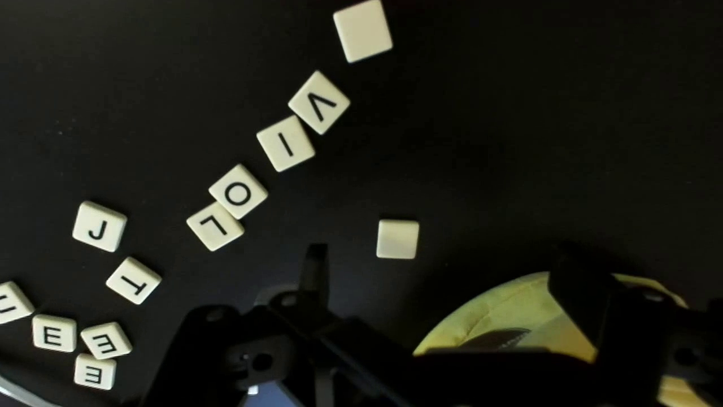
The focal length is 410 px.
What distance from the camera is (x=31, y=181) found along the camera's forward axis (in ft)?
0.588

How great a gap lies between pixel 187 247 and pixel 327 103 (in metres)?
0.095

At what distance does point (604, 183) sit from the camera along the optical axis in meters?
0.194

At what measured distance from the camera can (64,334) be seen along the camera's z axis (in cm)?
21.0

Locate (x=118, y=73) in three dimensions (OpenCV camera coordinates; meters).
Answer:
(-0.097, -0.052, 0.163)

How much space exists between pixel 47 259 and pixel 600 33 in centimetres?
26.3

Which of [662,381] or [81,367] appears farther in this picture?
[81,367]

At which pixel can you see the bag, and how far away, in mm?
(497, 311), 205 mm

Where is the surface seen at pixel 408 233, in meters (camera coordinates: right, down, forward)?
(0.021, 0.013, 0.197)

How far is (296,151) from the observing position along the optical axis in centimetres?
17.8

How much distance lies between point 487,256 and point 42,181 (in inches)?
8.10

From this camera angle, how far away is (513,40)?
0.543 feet

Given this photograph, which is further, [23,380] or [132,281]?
[23,380]

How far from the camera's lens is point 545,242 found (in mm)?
205

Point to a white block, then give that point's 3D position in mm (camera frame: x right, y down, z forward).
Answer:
(397, 239), at (16, 16, 198)

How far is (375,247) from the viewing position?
0.201m

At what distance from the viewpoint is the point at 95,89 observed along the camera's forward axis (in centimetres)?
16.5

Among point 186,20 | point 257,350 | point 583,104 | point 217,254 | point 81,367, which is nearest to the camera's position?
point 257,350
